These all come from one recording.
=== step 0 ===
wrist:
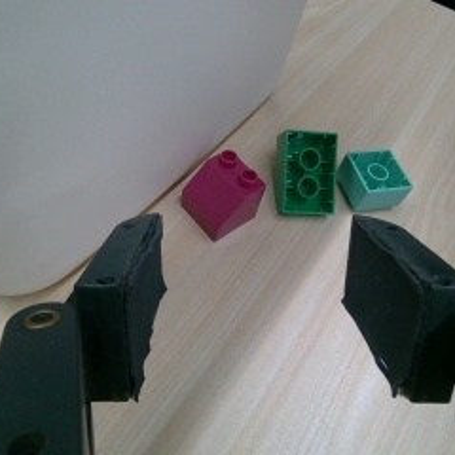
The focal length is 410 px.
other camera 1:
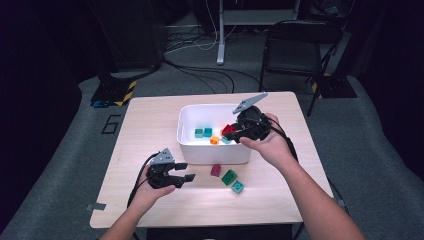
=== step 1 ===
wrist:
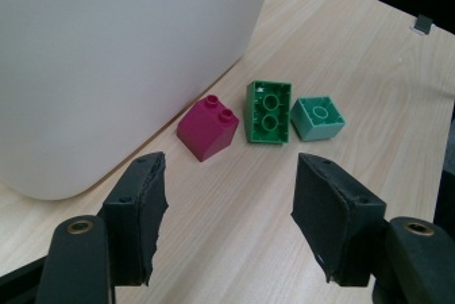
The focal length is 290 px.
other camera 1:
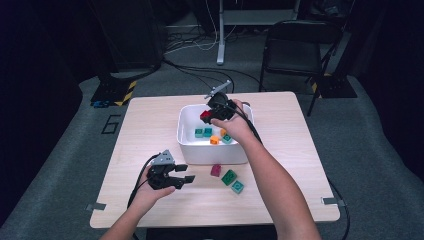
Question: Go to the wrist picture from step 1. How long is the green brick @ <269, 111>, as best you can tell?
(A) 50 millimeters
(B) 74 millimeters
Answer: A

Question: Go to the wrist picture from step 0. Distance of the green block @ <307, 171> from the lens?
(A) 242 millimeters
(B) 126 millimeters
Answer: A

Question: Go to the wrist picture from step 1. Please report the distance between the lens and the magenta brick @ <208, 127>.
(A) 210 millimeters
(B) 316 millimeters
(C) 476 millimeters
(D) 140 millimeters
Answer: A

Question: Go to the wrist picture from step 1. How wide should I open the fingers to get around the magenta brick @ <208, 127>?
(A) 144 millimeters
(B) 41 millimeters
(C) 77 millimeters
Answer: B

